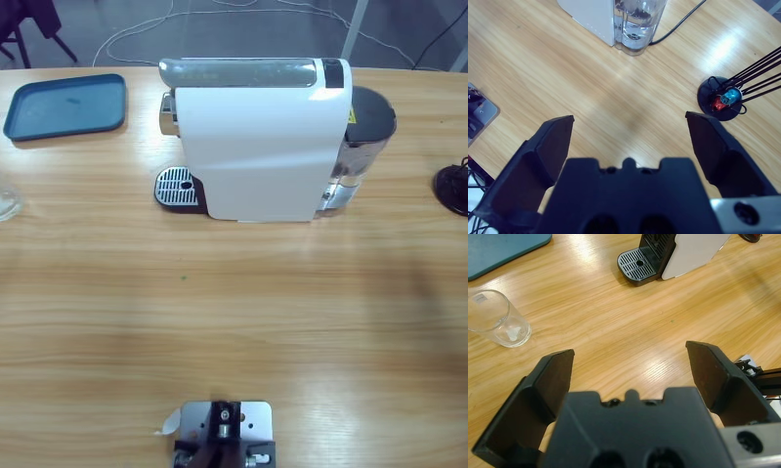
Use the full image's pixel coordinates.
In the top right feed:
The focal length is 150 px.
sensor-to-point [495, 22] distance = 13.3 inches
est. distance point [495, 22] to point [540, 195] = 18.7 inches
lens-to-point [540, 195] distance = 3.1 inches
